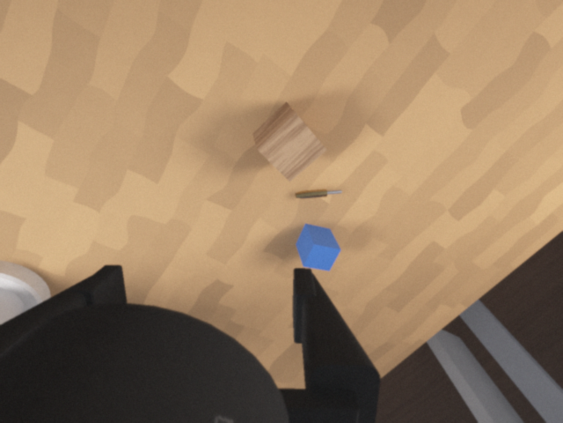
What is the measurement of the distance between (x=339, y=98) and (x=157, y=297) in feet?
1.041

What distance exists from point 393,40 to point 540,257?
1974 mm

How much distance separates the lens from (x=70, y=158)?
28.5 cm

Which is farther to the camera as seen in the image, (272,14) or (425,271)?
(425,271)

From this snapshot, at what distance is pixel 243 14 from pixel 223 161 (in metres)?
0.128

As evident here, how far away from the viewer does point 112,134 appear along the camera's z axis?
28.0cm

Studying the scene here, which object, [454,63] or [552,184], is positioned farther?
[552,184]

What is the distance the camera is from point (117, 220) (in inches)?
12.80

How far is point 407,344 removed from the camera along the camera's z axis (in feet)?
1.763

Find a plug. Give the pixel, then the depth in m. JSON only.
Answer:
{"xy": [316, 193], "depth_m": 0.339}

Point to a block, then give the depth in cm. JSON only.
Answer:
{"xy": [318, 248], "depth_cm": 33.6}

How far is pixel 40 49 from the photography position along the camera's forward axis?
0.240 m

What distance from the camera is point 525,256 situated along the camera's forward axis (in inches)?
18.35

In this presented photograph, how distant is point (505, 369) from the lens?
1409 mm

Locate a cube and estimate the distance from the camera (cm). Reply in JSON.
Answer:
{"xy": [288, 142], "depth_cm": 26.5}

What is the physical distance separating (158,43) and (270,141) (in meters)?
0.119

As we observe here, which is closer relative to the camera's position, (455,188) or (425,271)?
(455,188)

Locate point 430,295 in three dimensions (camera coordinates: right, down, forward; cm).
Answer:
(23.1, 13.0, 47.8)

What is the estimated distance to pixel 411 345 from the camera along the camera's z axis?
542mm

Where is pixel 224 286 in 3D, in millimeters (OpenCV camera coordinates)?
(-73, 97, 398)
